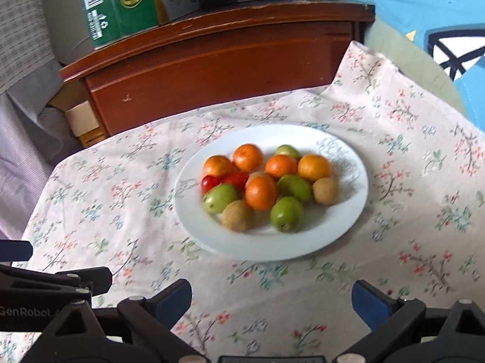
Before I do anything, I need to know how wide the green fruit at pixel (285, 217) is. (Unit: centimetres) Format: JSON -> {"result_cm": 3.0}
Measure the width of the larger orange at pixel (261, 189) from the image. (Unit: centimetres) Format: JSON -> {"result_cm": 2.9}
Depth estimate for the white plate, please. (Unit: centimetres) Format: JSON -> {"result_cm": 23.9}
